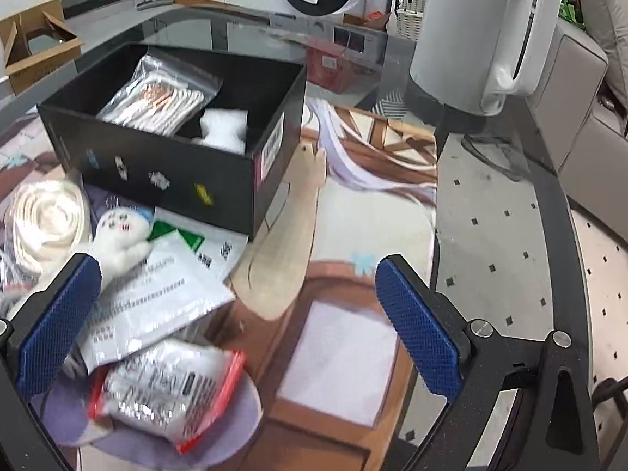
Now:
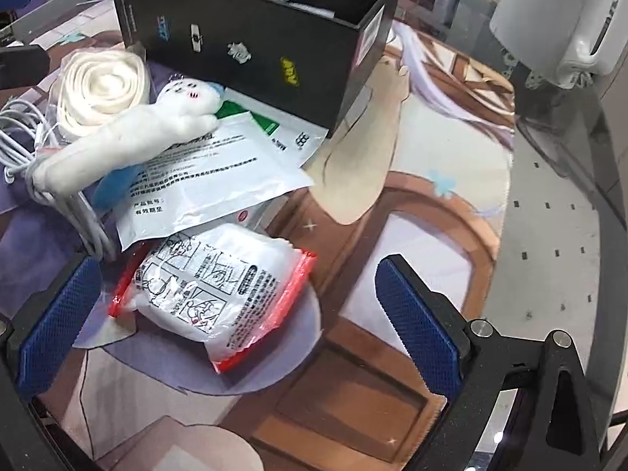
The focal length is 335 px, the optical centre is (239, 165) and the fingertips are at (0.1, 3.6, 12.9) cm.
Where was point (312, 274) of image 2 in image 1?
[247, 367]
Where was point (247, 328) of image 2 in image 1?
[197, 419]
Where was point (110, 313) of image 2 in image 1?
[90, 416]
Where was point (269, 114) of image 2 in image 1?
[195, 229]
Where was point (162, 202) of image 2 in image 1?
[112, 330]
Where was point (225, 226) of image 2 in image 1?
[166, 343]
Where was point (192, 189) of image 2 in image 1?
[135, 315]
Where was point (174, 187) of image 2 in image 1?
[120, 315]
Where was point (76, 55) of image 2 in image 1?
[22, 189]
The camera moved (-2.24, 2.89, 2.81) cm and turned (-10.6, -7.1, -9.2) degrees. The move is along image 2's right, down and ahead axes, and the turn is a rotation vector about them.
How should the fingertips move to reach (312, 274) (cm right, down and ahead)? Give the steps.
Same point in image 1: (247, 367)
Lens distortion: too large to triangulate
Depth: about 14.1 cm
Right of the camera: about 3.3 cm
Down from the camera: about 4.9 cm
From the fingertips = (right, down, depth) - fingertips = (3.3, 4.9, 14.1) - (0.1, 3.6, 12.9) = (3.2, 1.3, 1.2) cm
Would the fingertips close on that exact spot? maybe
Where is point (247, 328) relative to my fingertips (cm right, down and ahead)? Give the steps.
Same point in image 1: (197, 419)
Lens distortion: too large to triangulate
Depth: about 11.0 cm
Right of the camera: about 0.3 cm
Down from the camera: about 5.9 cm
From the fingertips = (right, down, depth) - fingertips = (0.3, 5.9, 11.0) - (0.1, 3.6, 12.9) = (0.2, 2.3, -1.9) cm
Would the fingertips close on that exact spot? maybe
